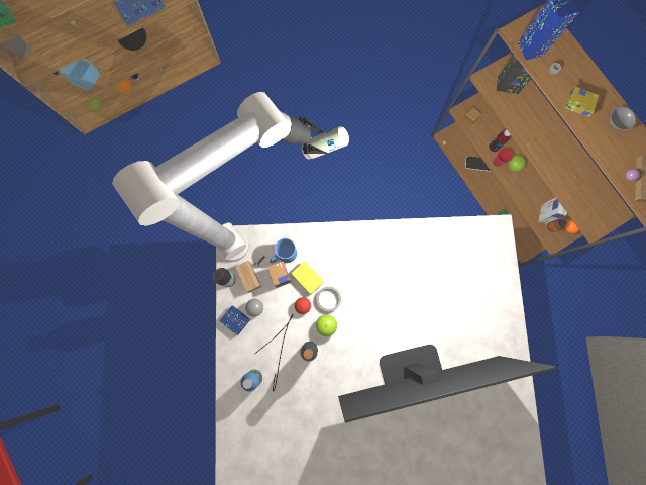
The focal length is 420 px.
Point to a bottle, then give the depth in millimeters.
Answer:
(251,380), 1420 millimeters

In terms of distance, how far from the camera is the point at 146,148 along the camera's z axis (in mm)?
2385

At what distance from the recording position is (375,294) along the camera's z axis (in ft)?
5.280

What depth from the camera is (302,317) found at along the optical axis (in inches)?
62.61

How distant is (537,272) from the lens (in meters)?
2.277

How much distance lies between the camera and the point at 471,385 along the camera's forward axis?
3.678 feet

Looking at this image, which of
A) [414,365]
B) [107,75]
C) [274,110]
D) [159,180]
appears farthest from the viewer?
[107,75]

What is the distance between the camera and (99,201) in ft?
7.626

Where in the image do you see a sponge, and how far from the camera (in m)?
(307,277), 1.578 m

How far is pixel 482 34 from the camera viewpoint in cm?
254.1

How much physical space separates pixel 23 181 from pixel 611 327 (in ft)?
10.762

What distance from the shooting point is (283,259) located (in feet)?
5.037

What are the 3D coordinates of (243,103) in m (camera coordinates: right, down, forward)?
(-0.195, -0.341, 1.037)

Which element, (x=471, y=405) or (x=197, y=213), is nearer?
(x=197, y=213)

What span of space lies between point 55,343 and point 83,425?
1.459 ft

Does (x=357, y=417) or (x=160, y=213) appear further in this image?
(x=357, y=417)

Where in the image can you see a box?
(279, 274)

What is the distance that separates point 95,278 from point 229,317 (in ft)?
3.641

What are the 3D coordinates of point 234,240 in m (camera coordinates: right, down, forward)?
(-0.312, -0.005, 1.493)

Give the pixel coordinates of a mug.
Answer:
(285, 251)

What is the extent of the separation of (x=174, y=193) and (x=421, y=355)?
108.1 centimetres
